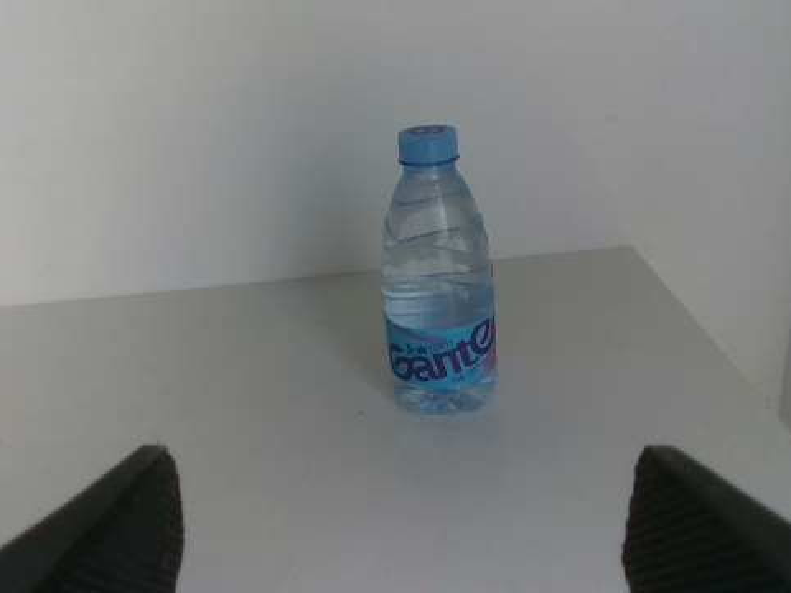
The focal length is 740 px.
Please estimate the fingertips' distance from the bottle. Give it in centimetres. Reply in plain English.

Approximately 29.1 centimeters.

